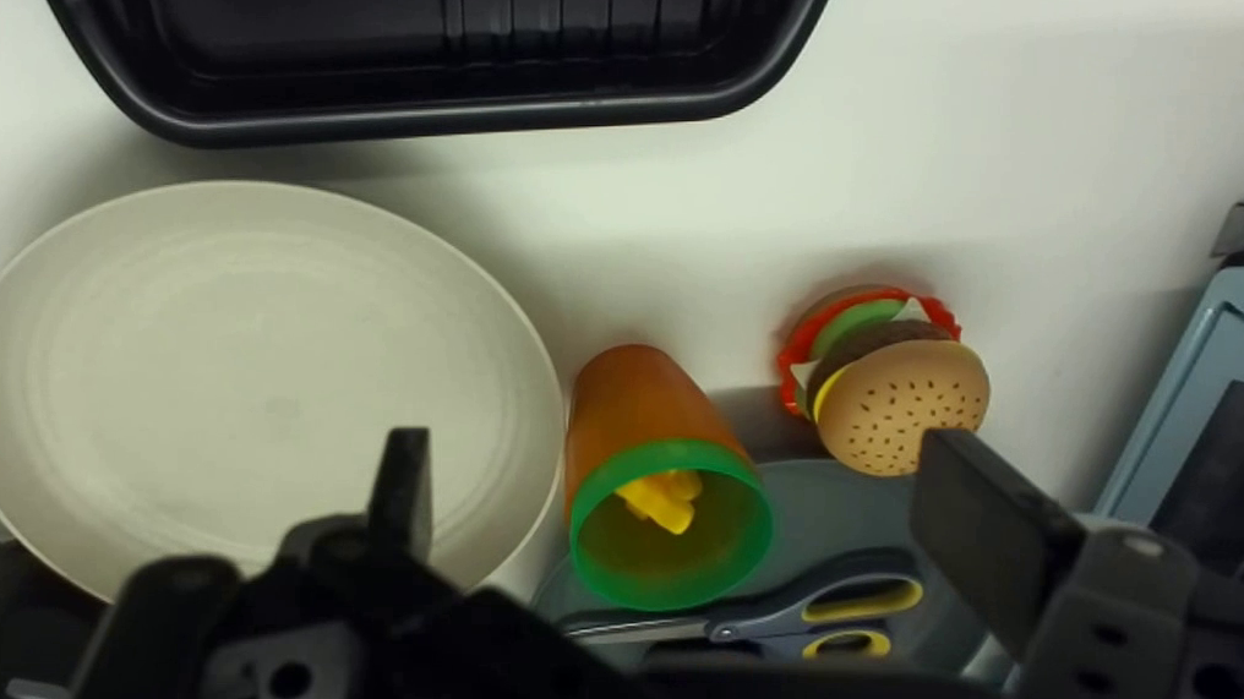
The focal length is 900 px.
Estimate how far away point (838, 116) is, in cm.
34.5
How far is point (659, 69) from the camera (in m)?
0.315
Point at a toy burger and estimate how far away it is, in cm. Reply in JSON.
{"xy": [890, 388], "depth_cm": 35.1}
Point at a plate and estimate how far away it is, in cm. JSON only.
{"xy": [247, 365], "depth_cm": 39.2}
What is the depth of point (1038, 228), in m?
0.377
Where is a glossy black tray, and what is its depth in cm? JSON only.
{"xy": [442, 10], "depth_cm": 31.4}
